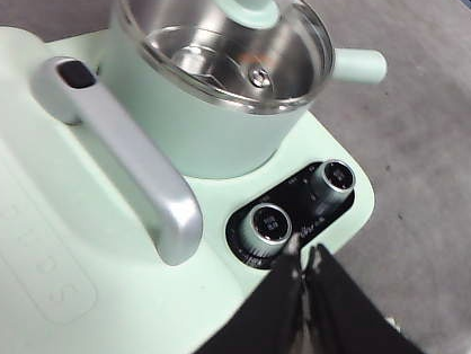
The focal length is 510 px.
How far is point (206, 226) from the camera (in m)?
0.353
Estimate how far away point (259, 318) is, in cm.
8.8
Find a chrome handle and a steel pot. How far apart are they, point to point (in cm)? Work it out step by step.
Chrome handle: at (65, 87), depth ≈ 28.8 cm
Steel pot: at (223, 102), depth ≈ 31.4 cm
Gap across the image ≈ 8.4 cm
Depth gap = 31.4 - 28.8 = 2.6 cm
Total distance = √(gap across the image² + depth gap²) = √(8.4² + 2.6²) = 8.8 cm
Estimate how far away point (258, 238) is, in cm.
34.6
